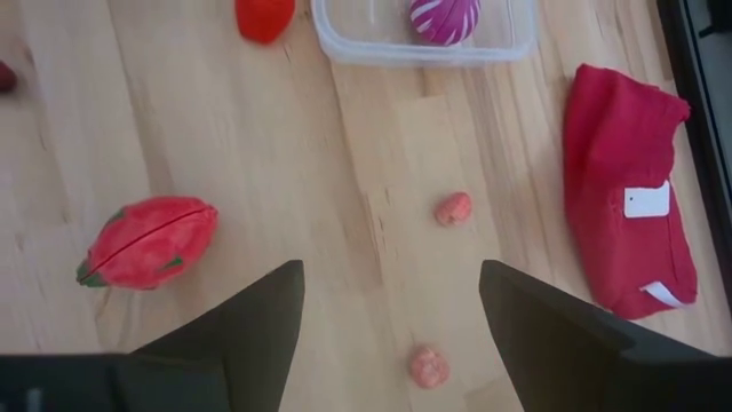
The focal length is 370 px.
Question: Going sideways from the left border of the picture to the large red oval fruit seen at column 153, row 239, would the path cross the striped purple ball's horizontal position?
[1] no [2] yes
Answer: [1]

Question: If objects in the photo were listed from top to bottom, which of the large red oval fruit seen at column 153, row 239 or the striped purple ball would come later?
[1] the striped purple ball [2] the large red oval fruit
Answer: [2]

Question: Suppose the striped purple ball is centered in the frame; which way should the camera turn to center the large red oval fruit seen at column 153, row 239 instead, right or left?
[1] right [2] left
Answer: [2]

